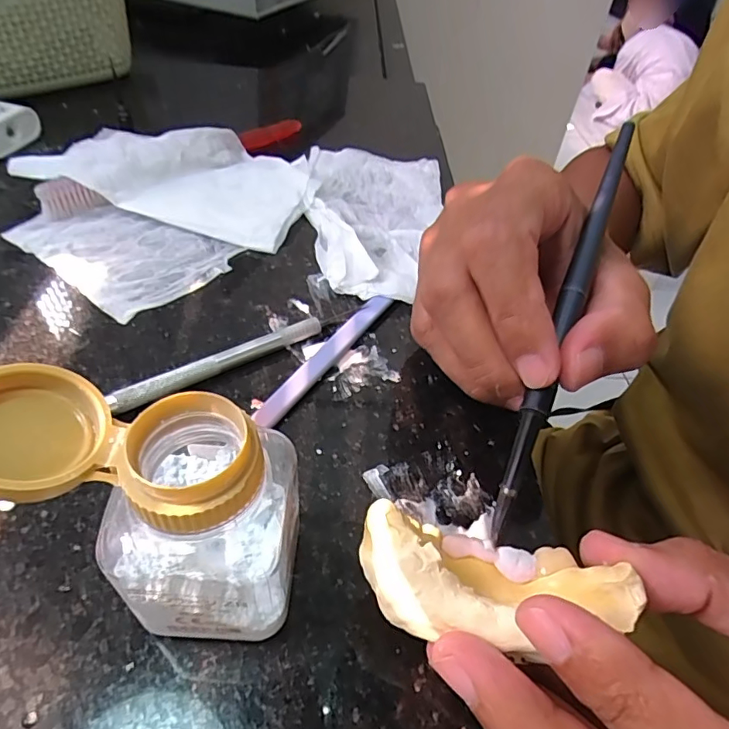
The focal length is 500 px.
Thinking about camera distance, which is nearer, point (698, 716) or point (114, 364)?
point (698, 716)

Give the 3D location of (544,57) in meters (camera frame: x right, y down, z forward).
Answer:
(0.470, -0.802, 1.315)

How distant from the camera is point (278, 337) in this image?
0.218m

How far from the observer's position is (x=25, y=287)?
23.5 centimetres

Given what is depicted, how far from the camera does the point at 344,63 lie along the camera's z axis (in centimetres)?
82.9

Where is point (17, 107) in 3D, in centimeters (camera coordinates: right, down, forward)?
(-22.3, -16.5, 32.3)

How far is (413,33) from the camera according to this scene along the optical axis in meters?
1.034

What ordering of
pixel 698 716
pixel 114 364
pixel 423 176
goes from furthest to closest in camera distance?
pixel 423 176, pixel 114 364, pixel 698 716

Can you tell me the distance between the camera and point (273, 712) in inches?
5.15

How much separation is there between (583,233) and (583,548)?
10.6 cm

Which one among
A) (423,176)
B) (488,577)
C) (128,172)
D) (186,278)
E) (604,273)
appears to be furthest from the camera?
(423,176)

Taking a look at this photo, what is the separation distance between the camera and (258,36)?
0.624 metres

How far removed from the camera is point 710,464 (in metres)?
0.290

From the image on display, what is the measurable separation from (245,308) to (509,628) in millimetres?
175

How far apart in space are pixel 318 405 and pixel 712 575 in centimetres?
13.5

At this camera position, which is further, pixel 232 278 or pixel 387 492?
pixel 232 278

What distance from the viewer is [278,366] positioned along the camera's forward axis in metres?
0.215

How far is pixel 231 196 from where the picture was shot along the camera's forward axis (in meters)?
0.293

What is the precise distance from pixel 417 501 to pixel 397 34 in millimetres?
1086

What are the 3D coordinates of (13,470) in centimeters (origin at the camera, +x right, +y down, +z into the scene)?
(-7.0, 2.1, 10.1)

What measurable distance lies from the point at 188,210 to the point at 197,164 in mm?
50

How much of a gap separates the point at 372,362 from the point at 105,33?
0.372 metres

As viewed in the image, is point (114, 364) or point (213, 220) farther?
point (213, 220)
